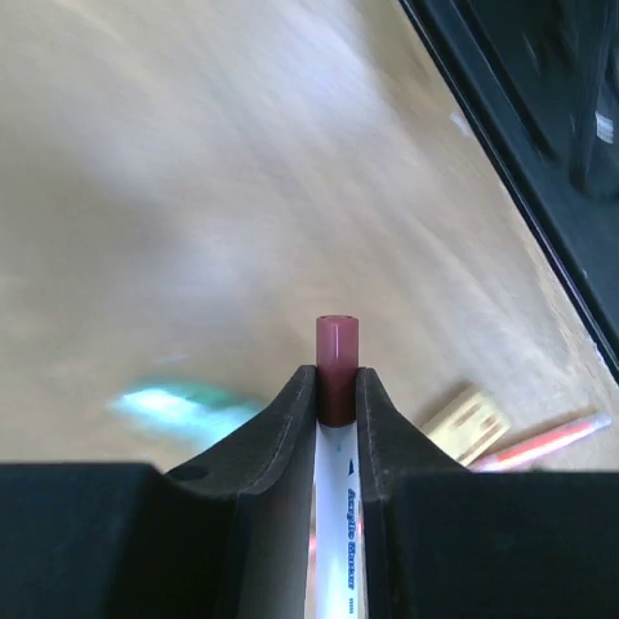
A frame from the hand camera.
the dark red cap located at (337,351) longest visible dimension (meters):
0.031
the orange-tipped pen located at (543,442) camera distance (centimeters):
22.0
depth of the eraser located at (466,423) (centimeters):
20.6
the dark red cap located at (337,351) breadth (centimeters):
1.1
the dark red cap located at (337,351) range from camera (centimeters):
13.7
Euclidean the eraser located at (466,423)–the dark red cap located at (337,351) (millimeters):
92
